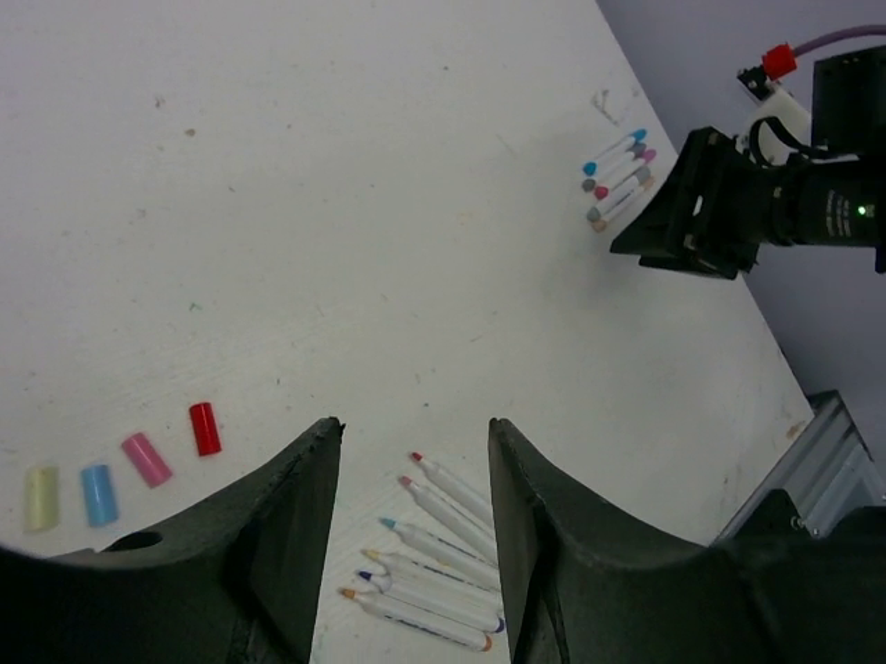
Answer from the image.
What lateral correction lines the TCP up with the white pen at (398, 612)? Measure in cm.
2.6cm left.

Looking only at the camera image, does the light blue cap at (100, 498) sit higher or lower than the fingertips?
Lower.

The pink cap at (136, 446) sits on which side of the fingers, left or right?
Left.

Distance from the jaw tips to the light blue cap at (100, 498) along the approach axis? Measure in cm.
4.5cm.

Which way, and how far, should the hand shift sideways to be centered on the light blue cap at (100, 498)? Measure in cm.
17.8cm left.

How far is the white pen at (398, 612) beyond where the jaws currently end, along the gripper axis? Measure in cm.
1.7cm.

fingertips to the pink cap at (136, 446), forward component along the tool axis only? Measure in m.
0.074m.

